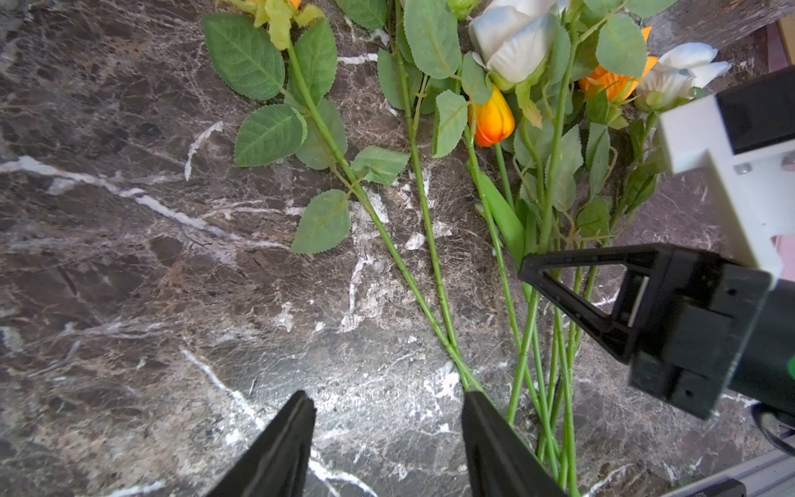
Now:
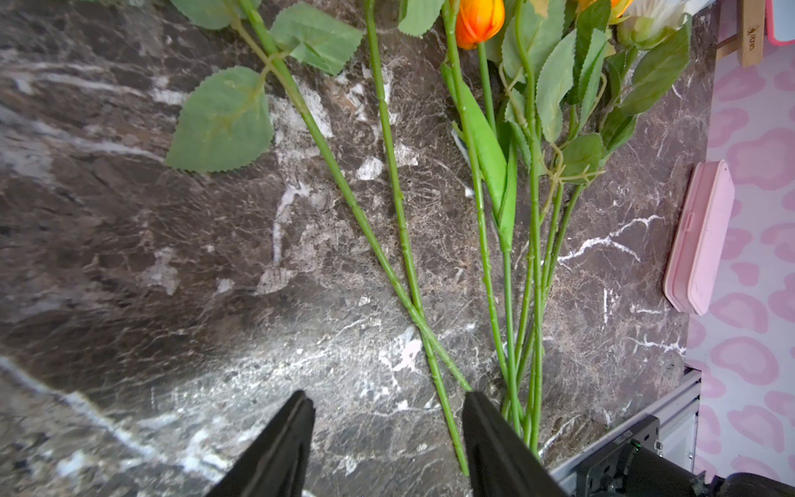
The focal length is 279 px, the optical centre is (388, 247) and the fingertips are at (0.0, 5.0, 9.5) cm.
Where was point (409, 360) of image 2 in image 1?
[449, 389]
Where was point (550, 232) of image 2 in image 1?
[577, 282]
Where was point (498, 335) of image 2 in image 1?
[528, 374]
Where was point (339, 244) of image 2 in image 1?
[393, 297]
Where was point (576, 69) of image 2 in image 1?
[583, 151]
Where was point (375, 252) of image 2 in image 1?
[420, 302]
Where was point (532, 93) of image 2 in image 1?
[541, 176]
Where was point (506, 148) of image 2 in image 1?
[524, 217]
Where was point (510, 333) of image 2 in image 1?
[540, 373]
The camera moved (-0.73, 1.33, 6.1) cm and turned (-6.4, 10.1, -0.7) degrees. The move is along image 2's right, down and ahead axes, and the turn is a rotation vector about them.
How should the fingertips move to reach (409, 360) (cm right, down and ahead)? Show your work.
In image 1: (449, 389)
Lens distortion: small
Corrected for the turn = (449, 389) rotated by (6.4, -10.1, 0.7) degrees = (396, 350)
Shift in x = 396 - 409 = -13 px
Pixels from centre = 396 - 388 = 8 px
Depth = (focal length · move right - pixels from centre · move ahead) / shift = (279 · (-0.73) - 8 · 6.1) / (-13) = (-203.67 - 48.8) / (-13) = -252.47 / (-13) = 19.4 cm
Right of the camera ≈ 1.5 cm
Down from the camera ≈ 7.4 cm
From the fingertips = (right, down, depth) - fingertips = (1.5, 7.4, 19.4) - (0.0, 5.0, 9.5) = (1.5, 2.4, 9.9) cm
Would closing now pinch that exact spot? no
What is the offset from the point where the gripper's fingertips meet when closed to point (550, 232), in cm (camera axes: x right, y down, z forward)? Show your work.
In image 1: (577, 282)
Lens distortion: small
Corrected for the turn = (577, 282) rotated by (6.4, -10.1, 0.7) degrees = (511, 251)
Shift in x = 511 - 550 = -39 px
Pixels from centre = 511 - 388 = 123 px
Depth = (focal length · move right - pixels from centre · move ahead) / shift = (279 · (-0.73) - 123 · 6.1) / (-39) = (-203.67 - 750.3) / (-39) = -953.97 / (-39) = 24.5 cm
Right of the camera = (x - centre x) · depth / focal length = (550 - 388) · 24.5 / 279 = 14.2 cm
Down from the camera = (y - centre y) · depth / focal length = (232 - 247) · 24.5 / 279 = -1.3 cm
From the fingertips = (right, down, depth) - fingertips = (14.2, -1.3, 24.5) - (0.0, 5.0, 9.5) = (14.2, -6.3, 15.0) cm
Would closing now pinch that exact spot? no
